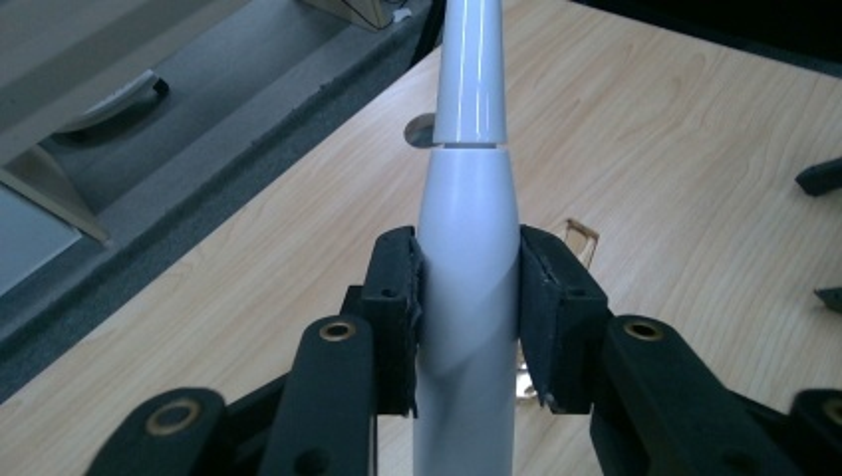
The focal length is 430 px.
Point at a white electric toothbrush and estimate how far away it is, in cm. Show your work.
Position in the image: (469, 235)
Endpoints: (419, 236), (518, 239)
Size in pixels = sqrt((518 - 419)^2 + (239 - 236)^2) = 99 px
Real size: about 2.2 cm
Depth = focal length * real size / size in pixels = 430 * 2.2 / 99 = 9.6 cm
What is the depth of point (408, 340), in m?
0.078
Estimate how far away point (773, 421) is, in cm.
6.2
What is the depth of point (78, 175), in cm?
147.8
